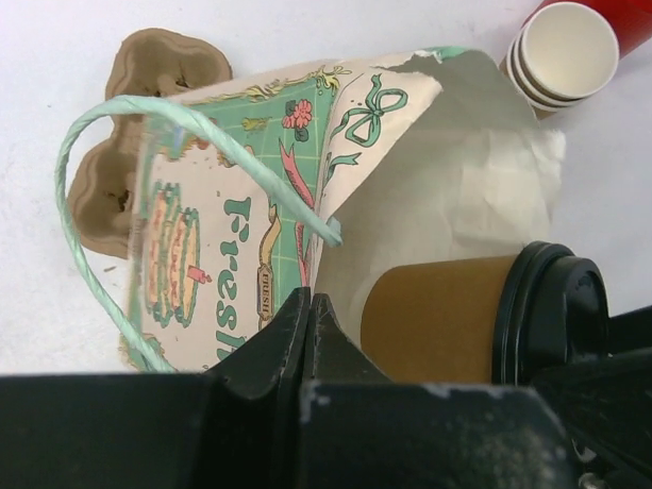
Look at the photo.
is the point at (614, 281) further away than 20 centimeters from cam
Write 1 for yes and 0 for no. 1
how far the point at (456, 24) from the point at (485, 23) 3.5 centimeters
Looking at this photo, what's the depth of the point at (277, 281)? 17.4 centimeters
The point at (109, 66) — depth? 44.7 centimeters
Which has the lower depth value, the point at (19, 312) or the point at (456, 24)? the point at (19, 312)
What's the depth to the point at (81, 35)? 44.8 centimeters
